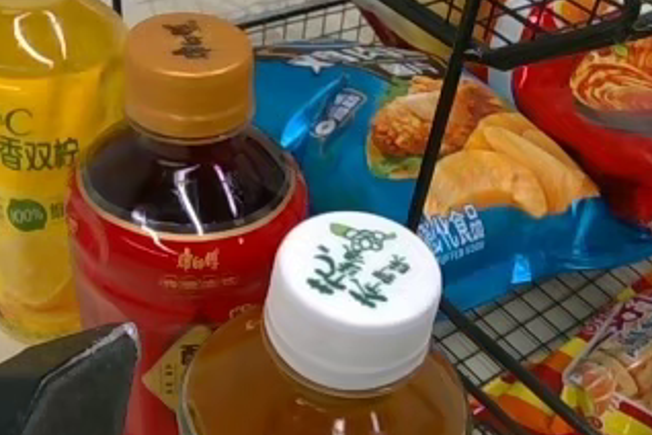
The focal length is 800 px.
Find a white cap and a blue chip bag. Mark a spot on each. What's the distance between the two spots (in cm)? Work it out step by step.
White cap: pixel (353, 284), depth ~ 14.0 cm
Blue chip bag: pixel (517, 216), depth ~ 28.3 cm
Gap across the image ~ 6.3 cm
Depth gap = 28.3 - 14.0 = 14.3 cm
Total distance = sqrt(gap across the image**2 + depth gap**2) = sqrt(6.3**2 + 14.3**2) = 15.6 cm
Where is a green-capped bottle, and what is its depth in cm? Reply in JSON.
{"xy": [327, 417], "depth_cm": 14.9}
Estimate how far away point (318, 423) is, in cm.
15.0
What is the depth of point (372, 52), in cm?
33.2
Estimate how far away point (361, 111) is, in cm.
29.0
